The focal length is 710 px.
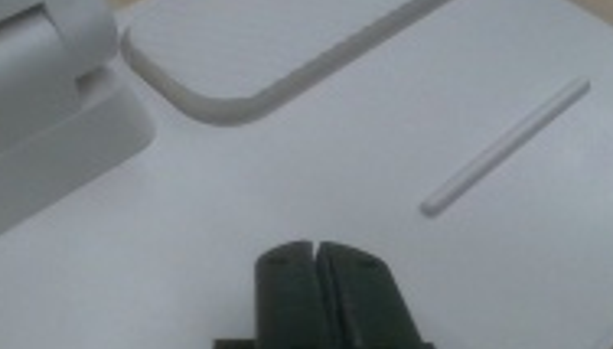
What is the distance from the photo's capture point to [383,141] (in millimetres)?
145

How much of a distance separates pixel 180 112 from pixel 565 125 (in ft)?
0.26

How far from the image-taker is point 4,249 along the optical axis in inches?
4.66

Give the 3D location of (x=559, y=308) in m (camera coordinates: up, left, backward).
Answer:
(-0.023, -0.043, -0.124)

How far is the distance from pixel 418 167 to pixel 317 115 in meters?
0.02

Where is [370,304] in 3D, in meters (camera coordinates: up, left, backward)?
(-0.016, -0.008, -0.085)

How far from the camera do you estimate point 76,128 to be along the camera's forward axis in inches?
4.87

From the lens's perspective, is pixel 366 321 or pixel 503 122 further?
pixel 503 122

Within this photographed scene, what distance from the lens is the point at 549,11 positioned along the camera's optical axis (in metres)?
0.18

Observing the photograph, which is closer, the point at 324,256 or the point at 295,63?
the point at 324,256

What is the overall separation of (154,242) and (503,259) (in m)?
0.06

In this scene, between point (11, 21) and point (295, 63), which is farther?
point (295, 63)

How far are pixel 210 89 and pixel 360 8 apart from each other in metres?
0.04

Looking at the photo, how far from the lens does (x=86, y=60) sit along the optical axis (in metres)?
0.12

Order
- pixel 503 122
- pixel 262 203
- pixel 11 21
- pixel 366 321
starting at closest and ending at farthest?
pixel 366 321 → pixel 11 21 → pixel 262 203 → pixel 503 122

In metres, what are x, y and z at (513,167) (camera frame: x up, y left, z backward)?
(0.001, -0.041, -0.145)

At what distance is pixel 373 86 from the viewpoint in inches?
6.10

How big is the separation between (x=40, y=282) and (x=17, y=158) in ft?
0.07

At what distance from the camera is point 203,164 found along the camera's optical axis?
0.14 meters

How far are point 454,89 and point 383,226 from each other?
0.04 metres

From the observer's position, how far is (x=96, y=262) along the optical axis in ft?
0.39

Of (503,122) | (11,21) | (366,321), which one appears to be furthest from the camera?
(503,122)

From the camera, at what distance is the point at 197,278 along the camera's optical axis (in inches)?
4.70
